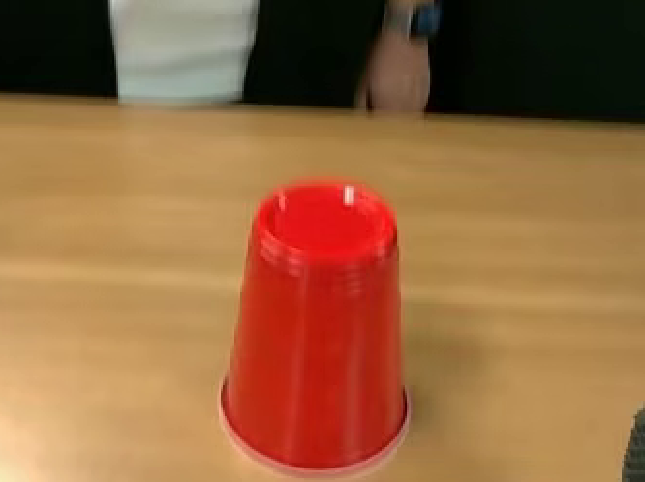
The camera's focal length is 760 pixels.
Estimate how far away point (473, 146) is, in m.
0.61
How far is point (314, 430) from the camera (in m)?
0.34
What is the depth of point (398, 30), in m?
0.72
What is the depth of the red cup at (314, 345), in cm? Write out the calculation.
Physical size ≈ 13.2 cm
Edge pixels: (314, 184), (314, 473)
Size in the image = 473 - 184 = 289 px
Depth = focal length · physical size / size in the image = 760 · 13.2 / 289 = 34.7 cm
